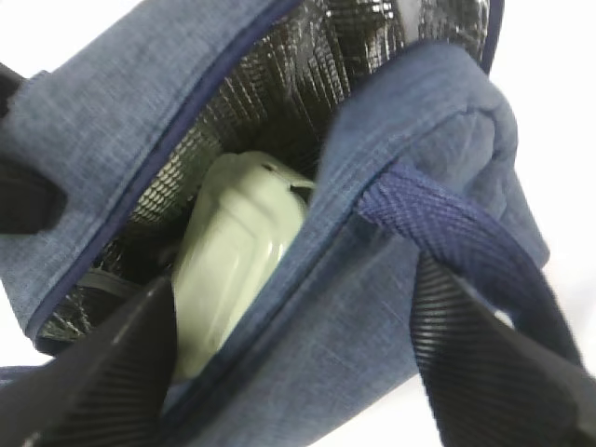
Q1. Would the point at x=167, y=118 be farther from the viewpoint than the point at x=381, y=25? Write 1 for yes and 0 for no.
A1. 0

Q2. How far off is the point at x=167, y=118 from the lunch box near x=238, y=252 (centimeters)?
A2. 7.3

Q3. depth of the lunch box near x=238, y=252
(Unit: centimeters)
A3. 19.2

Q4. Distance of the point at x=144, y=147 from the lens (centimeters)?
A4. 14.0

